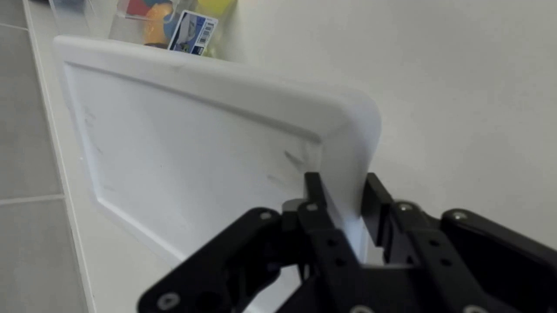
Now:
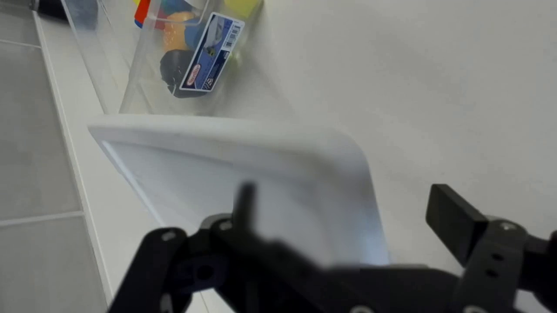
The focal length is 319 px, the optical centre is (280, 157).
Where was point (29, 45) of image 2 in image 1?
[16, 27]
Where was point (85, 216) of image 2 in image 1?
[65, 198]
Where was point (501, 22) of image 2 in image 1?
[435, 41]
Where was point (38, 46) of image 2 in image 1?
[25, 28]
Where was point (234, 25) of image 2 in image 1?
[207, 22]
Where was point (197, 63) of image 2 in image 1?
hidden
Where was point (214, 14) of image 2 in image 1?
[185, 11]
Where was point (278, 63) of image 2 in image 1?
[247, 62]
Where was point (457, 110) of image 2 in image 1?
[395, 120]
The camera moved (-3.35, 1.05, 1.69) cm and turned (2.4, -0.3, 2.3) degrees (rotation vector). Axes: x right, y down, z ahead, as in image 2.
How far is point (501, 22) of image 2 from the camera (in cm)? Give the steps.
Same point in image 1: (435, 41)
Lens distortion: small
Without the rotation = (435, 41) rotated by (-2.4, 0.3, -2.3) degrees = (430, 50)
Parallax in x = 430 − 501 = -71 px
Pixels from centre = 430 − 280 = 150 px
Depth = (focal length × move right − pixels from centre × move ahead) / parallax = (319 × (-3.35) − 150 × 1.69) / (-71) = (-1068.65 − 253.5) / (-71) = -1322.15 / (-71) = 18.6 cm
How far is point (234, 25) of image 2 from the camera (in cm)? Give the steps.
Same point in image 1: (207, 22)
Lens distortion: small
Without the rotation = (207, 22) rotated by (-2.4, 0.3, -2.3) degrees = (205, 41)
Parallax in x = 205 − 234 = -29 px
Pixels from centre = 205 − 280 = -75 px
Depth = (focal length × move right − pixels from centre × move ahead) / parallax = (319 × (-3.35) − (-75) × 1.69) / (-29) = (-1068.65 − (-126.75)) / (-29) = -941.9 / (-29) = 32.5 cm
